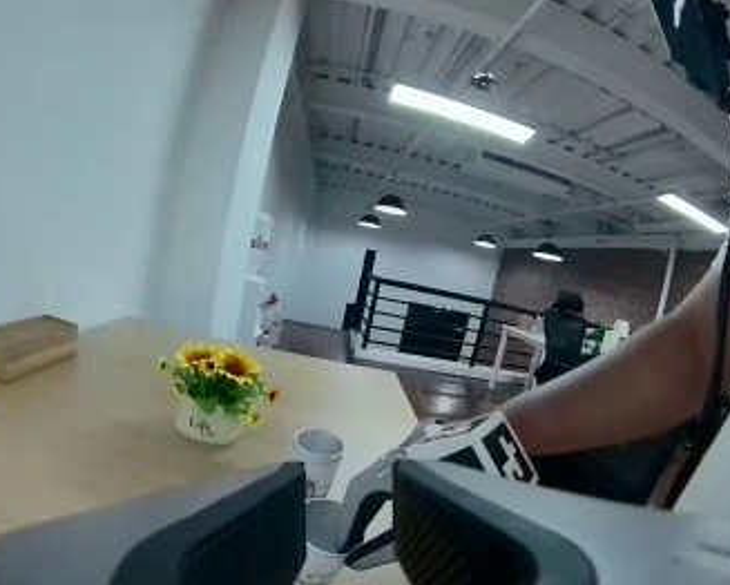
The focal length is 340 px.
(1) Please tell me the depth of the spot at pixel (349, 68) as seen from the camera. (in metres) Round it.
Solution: 2.6 metres.
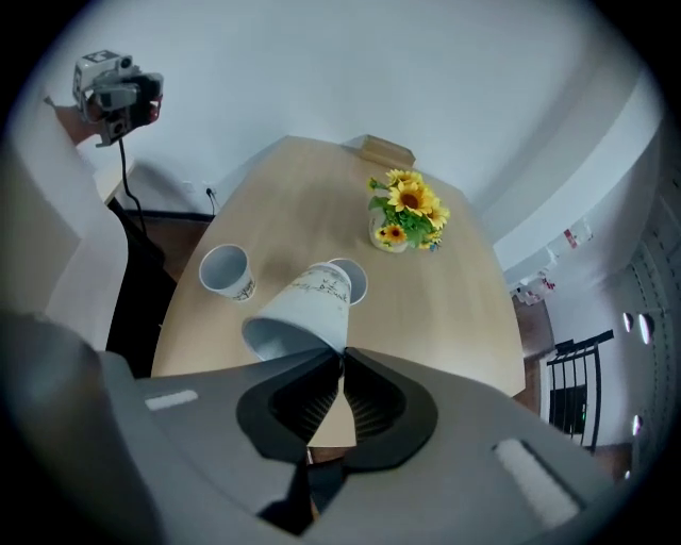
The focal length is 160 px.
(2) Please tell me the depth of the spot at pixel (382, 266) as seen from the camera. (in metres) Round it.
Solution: 0.4 metres.
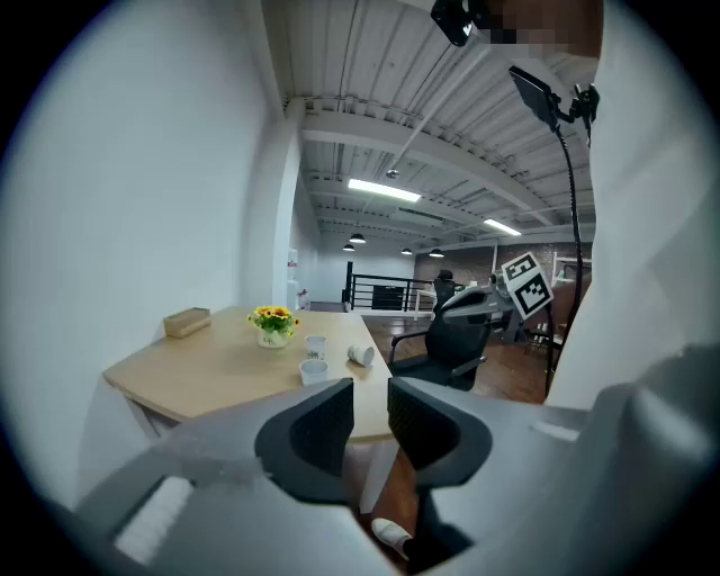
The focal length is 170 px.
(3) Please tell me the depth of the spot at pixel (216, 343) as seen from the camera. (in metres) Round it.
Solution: 0.5 metres.
